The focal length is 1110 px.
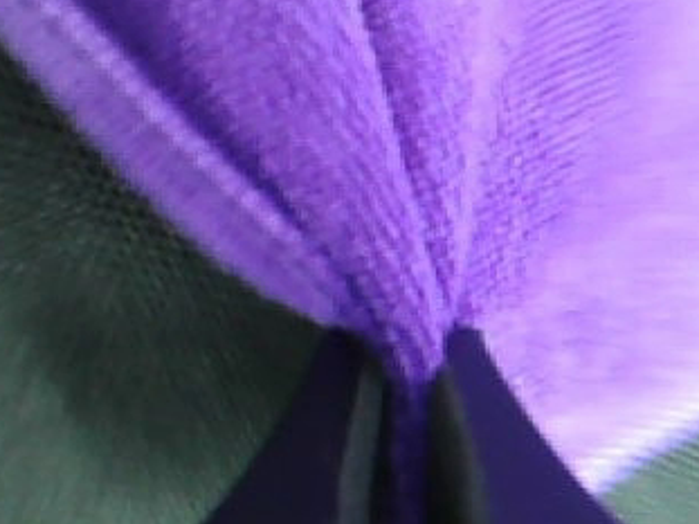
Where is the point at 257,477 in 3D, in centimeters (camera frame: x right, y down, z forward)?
(-0.7, 1.7, 9.0)

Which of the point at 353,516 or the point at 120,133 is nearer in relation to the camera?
the point at 353,516

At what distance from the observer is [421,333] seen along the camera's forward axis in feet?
0.383

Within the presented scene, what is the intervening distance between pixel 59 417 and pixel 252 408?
0.026m

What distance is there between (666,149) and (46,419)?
97 mm

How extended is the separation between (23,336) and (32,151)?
24 mm

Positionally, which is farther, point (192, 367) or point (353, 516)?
point (192, 367)

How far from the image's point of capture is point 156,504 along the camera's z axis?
0.162m

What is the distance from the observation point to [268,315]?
15.7 centimetres

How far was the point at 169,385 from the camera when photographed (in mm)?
156

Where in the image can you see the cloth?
[538,14]

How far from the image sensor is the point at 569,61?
0.158m

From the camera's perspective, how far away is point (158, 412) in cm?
15.7

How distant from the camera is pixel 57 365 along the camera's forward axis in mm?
150

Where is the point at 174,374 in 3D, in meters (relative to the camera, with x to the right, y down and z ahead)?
(-0.024, 0.015, 0.156)

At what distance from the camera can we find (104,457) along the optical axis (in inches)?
6.19

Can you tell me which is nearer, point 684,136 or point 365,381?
point 365,381
